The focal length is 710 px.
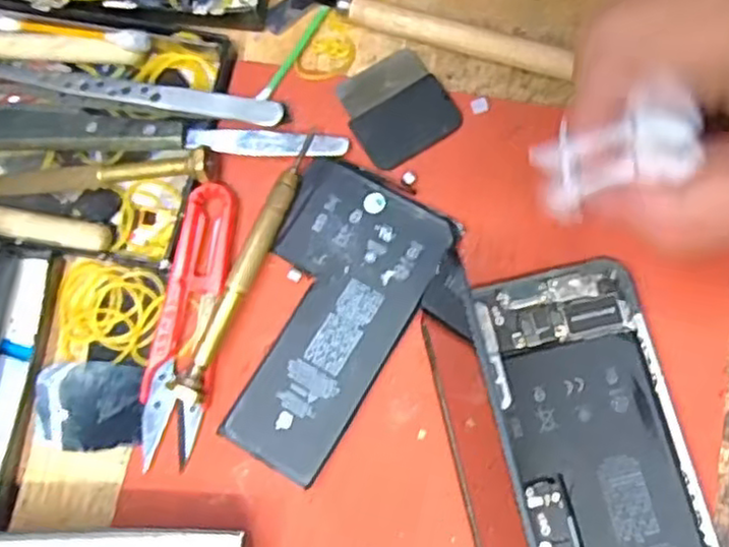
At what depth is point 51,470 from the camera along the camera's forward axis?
268 mm

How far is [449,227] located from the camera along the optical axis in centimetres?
26.3

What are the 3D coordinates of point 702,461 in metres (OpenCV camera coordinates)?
(0.115, 0.064, 0.238)

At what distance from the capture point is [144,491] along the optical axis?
0.843ft

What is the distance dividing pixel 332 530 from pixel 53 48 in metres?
0.22

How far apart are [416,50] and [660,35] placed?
114 mm

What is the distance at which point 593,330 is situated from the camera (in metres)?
0.25

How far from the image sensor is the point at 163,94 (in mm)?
277

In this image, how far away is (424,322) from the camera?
259 millimetres

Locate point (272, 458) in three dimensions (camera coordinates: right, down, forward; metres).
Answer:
(-0.032, 0.064, 0.251)

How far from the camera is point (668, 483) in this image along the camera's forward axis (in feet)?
0.77

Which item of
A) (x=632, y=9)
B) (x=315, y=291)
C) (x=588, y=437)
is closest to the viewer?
(x=632, y=9)

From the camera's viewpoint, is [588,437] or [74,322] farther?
[74,322]

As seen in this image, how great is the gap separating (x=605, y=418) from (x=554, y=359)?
26 mm

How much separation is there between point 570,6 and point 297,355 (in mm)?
180

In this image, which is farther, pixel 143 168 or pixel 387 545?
pixel 143 168

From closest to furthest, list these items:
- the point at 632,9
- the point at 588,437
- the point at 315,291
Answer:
1. the point at 632,9
2. the point at 588,437
3. the point at 315,291

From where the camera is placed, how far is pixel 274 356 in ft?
0.85

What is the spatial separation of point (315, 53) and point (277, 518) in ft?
0.59

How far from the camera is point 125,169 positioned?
0.896 ft

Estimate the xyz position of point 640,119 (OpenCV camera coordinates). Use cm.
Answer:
(8.8, -4.9, 22.4)

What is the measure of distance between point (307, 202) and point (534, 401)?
11.0 cm
